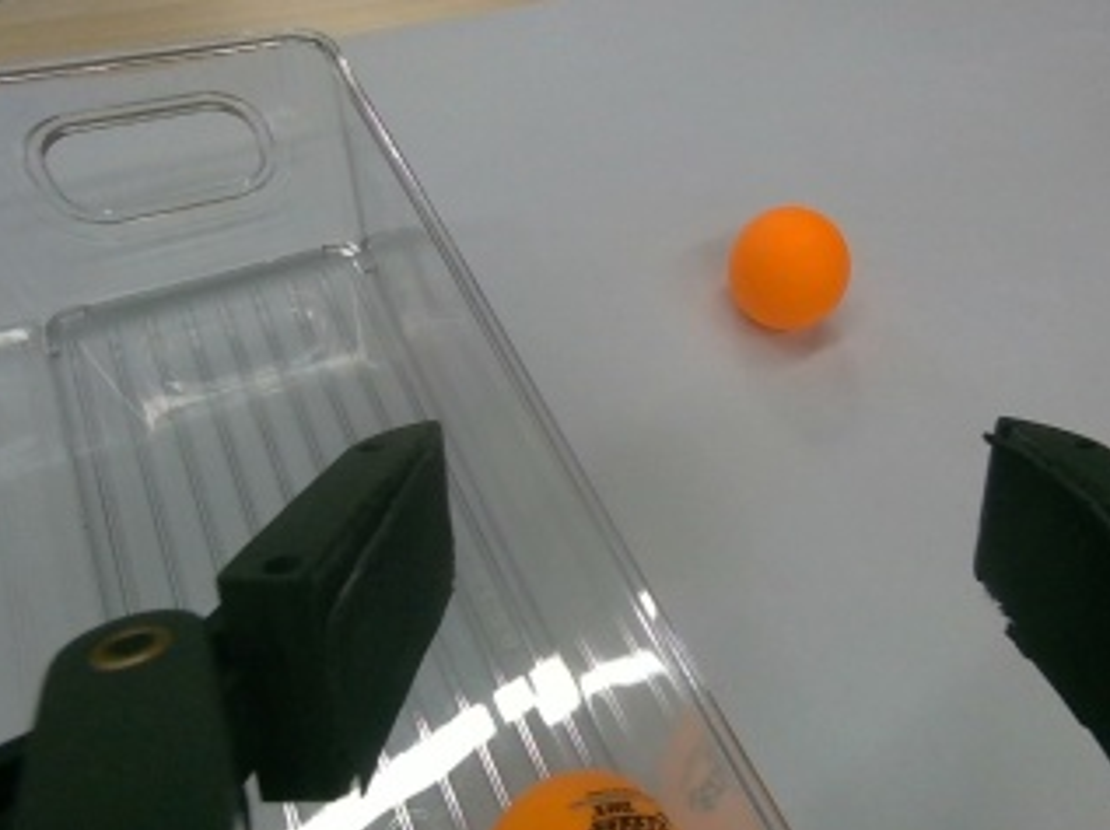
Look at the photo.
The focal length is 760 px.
The span of the orange ball at (793, 257) from edge to edge is 4 cm.
In camera coordinates, the orange ball at (793, 257) has a depth of 24 cm.
